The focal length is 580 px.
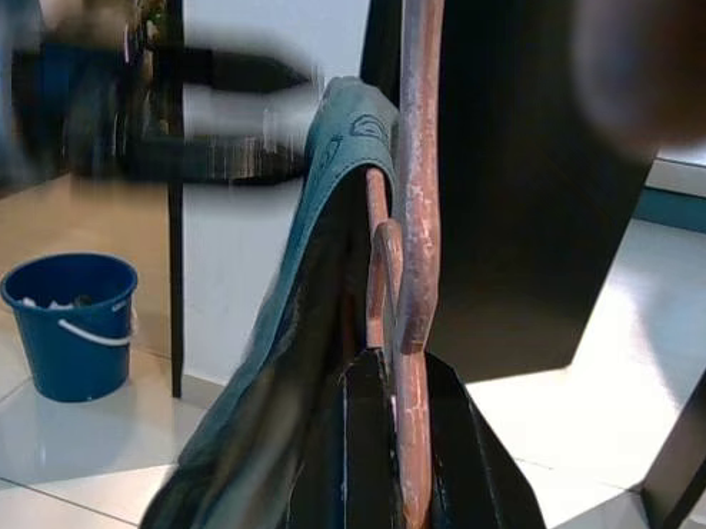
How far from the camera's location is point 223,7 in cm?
94.0

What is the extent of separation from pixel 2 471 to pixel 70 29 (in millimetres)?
1139

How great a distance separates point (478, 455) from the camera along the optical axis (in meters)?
0.072

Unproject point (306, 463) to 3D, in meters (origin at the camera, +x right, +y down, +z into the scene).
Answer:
(-0.006, 0.026, 0.074)

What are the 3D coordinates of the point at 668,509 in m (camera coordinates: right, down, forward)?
(0.600, 0.467, 1.083)

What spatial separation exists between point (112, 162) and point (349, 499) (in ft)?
0.600

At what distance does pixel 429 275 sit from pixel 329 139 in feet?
0.329

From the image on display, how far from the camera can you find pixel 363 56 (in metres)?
0.950

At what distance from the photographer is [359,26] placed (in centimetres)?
93.1

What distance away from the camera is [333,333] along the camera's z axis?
0.450 ft

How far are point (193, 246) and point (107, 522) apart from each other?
53.1 centimetres

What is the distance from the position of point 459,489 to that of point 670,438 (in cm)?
128.1

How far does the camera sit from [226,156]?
0.721 feet

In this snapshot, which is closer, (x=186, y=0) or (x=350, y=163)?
(x=350, y=163)

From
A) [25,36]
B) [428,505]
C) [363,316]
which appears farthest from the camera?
[25,36]

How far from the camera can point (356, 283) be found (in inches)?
5.42

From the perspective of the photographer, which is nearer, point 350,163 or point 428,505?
point 428,505

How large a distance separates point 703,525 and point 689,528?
0.081 ft

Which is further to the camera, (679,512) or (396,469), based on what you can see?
(679,512)

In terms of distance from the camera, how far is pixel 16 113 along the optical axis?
205mm

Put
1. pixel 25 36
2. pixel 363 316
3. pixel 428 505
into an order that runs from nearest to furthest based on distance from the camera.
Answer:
pixel 428 505, pixel 363 316, pixel 25 36

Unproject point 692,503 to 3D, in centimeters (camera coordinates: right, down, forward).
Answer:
(62.8, 44.3, 105.3)

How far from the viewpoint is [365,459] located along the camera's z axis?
71mm
